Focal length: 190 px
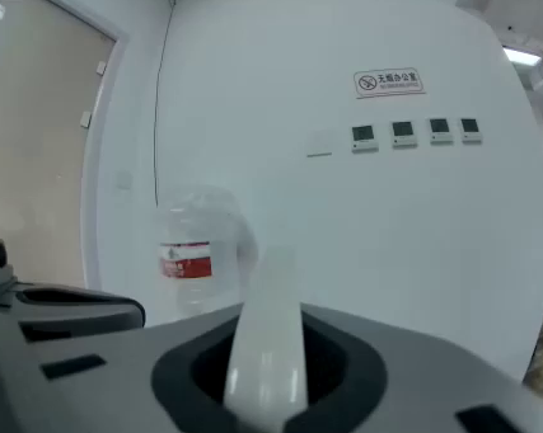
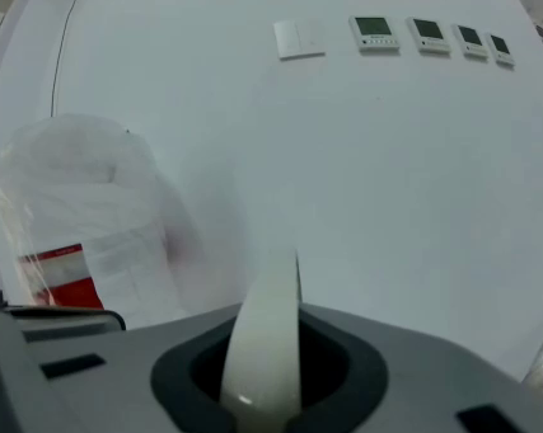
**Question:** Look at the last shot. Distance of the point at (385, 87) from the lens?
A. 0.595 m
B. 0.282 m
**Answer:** B

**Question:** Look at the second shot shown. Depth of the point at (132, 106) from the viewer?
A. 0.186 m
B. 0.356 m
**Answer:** B

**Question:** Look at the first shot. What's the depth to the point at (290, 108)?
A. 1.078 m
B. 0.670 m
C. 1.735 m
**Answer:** B

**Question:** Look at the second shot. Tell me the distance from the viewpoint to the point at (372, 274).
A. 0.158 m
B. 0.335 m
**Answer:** B

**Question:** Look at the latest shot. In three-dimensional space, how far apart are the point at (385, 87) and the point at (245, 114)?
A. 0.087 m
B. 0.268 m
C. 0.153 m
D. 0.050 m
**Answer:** B

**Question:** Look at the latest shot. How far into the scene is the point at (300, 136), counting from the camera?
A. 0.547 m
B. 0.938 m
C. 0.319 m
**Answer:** C

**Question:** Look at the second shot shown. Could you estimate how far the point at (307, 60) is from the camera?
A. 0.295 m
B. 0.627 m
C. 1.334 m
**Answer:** A

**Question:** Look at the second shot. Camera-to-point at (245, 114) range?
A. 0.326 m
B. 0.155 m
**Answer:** A

